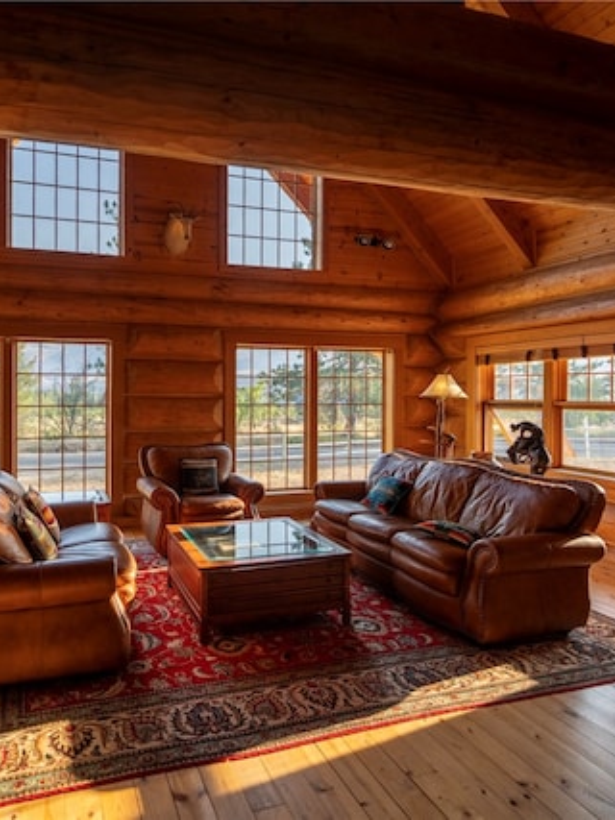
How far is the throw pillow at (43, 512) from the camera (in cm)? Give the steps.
Edge pixels: (23, 487), (61, 532)
True span ≈ 39.2 cm
Apparent span = sqrt((61 - 23)^2 + (532 - 487)^2) = 59 px
Focal length ≈ 560 px
Distance = focal length * true span / apparent span = 560 * 39.2 / 59 = 372.1 cm
